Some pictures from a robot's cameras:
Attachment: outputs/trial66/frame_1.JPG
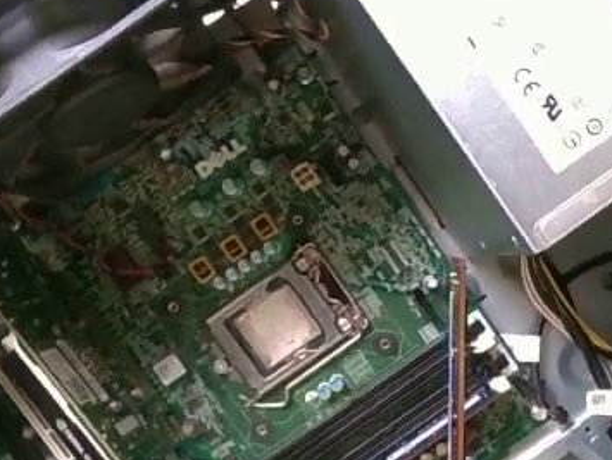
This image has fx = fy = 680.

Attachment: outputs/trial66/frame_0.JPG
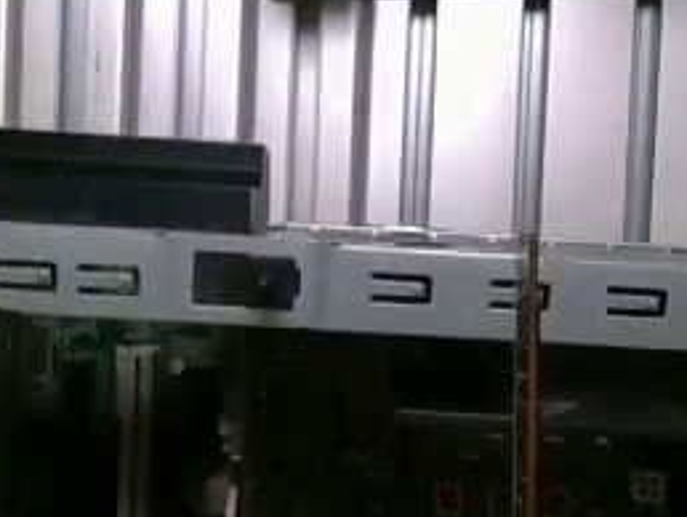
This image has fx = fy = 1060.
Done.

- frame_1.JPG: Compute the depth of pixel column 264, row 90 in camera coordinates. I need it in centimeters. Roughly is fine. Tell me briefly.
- Around 35 centimetres.
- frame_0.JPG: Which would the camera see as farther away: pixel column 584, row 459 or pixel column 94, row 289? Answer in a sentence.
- Pixel column 584, row 459 sits farther back.
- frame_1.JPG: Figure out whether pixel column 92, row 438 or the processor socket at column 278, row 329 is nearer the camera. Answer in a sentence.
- Pixel column 92, row 438 is closer to the camera.
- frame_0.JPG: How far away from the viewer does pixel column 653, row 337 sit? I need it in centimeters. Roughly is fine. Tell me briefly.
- About 19 centimetres from the camera.
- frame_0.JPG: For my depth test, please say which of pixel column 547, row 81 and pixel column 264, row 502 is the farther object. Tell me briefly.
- pixel column 547, row 81
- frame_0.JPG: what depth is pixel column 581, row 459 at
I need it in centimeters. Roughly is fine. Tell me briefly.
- Around 35 centimetres.
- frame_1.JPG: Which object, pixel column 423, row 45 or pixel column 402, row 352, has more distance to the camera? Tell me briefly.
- Pixel column 402, row 352.
